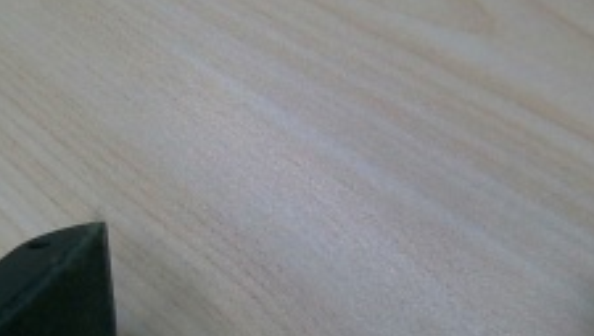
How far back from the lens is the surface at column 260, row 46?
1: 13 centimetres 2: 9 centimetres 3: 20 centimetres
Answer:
1
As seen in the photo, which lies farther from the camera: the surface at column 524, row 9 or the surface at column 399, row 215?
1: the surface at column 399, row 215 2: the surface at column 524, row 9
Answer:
2
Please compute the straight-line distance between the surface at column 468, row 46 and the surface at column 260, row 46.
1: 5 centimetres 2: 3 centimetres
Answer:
1
